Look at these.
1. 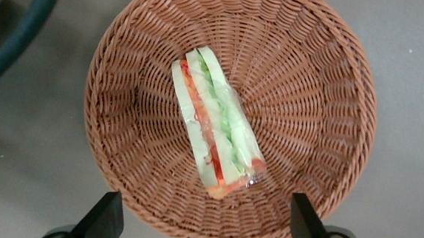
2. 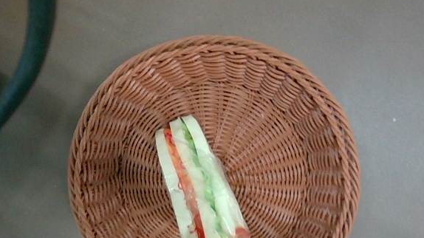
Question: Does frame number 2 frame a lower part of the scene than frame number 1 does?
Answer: No

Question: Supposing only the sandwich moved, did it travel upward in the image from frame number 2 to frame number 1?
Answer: Yes

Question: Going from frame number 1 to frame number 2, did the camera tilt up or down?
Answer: Up

